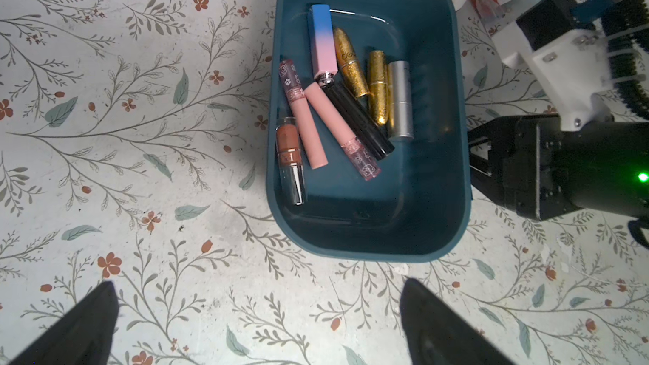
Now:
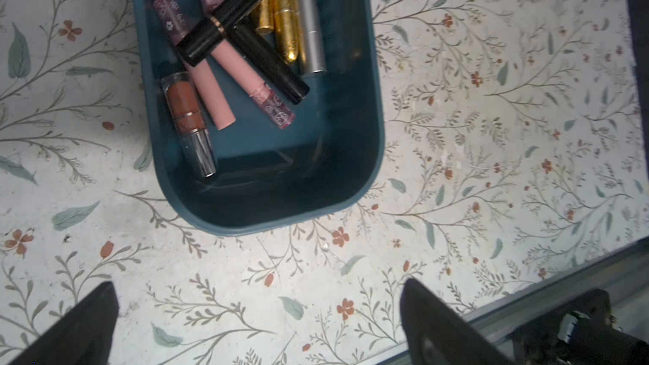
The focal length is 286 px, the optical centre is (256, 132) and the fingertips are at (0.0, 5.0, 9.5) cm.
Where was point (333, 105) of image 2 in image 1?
[418, 169]
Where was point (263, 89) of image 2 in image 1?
[354, 143]
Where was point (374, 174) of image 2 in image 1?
[454, 241]
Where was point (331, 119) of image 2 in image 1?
[414, 182]
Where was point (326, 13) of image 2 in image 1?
[418, 89]
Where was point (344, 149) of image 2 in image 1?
[425, 210]
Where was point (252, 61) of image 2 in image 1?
[345, 117]
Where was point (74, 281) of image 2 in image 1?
[178, 264]
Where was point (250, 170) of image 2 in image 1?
[333, 211]
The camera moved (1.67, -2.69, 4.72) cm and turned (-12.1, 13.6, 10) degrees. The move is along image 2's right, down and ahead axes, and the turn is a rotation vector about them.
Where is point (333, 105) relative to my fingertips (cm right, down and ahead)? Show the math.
Same point in image 1: (418, 169)
Lens distortion: small, but non-square pixels can throw off triangulation
Estimated depth ≈ 26.0 cm
Right of the camera ≈ 7.0 cm
Down from the camera ≈ -2.3 cm
From the fingertips = (right, down, depth) - fingertips = (7.0, -2.3, 26.0) - (0.0, 5.0, 9.5) = (7.0, -7.3, 16.5) cm
If I closed now, would that point be between the fingertips? no
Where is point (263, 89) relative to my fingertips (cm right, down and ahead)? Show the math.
Same point in image 1: (354, 143)
Lens distortion: small, but non-square pixels can throw off triangulation
Estimated depth ≈ 23.2 cm
Right of the camera ≈ 0.6 cm
Down from the camera ≈ -3.2 cm
From the fingertips = (right, down, depth) - fingertips = (0.6, -3.2, 23.2) - (0.0, 5.0, 9.5) = (0.6, -8.2, 13.7) cm
If I closed now, would that point be between the fingertips? no
